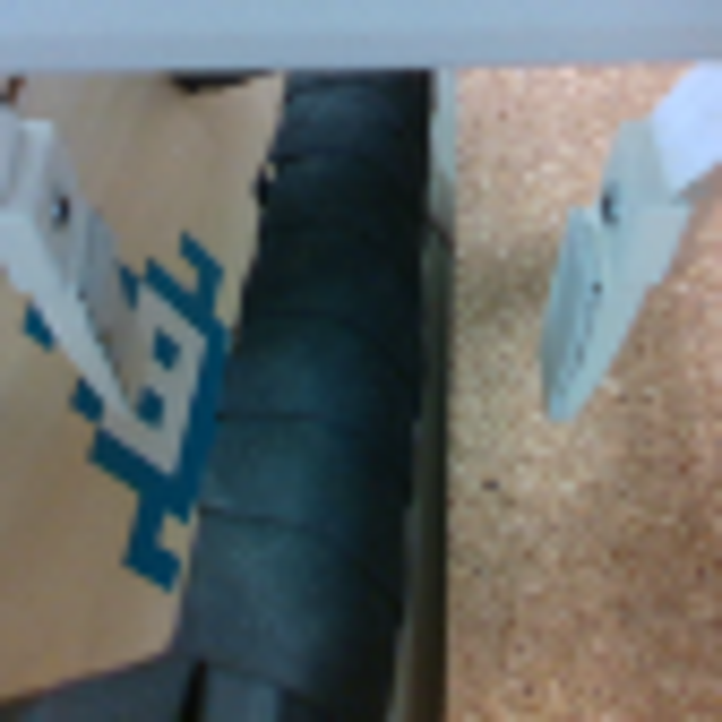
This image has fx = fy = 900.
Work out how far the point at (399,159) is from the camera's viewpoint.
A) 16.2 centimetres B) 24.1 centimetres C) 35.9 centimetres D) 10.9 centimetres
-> A)
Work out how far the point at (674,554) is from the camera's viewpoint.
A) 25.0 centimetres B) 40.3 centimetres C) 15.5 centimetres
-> A)
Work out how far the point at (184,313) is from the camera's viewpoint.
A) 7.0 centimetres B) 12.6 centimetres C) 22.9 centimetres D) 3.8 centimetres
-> C)
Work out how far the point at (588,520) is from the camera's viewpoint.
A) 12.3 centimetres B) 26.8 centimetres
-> B)
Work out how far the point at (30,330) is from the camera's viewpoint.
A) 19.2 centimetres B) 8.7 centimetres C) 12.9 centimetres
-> A)
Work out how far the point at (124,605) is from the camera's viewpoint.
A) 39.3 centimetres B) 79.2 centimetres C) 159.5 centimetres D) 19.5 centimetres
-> D)
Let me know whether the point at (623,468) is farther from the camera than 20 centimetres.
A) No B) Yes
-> B)
